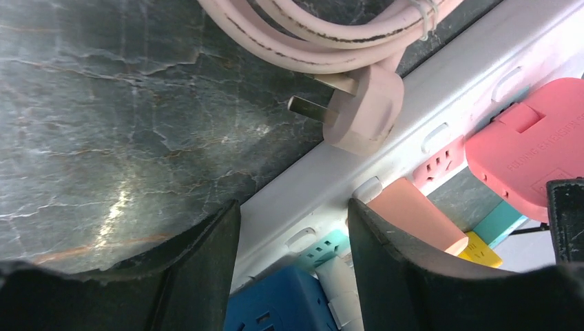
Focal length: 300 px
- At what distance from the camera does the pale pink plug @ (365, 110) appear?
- The pale pink plug @ (365, 110) sits about 107 mm away.
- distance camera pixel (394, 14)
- About 99 mm.
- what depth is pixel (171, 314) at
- I'd say 64 mm.
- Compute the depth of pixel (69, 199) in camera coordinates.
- Somewhere near 113 mm.
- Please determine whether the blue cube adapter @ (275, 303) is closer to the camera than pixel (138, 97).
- no
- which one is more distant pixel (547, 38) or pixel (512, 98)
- The farther one is pixel (512, 98).
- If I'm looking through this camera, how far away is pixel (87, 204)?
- Estimated at 117 mm.
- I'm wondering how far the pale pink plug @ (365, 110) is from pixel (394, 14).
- Looks like 33 mm.
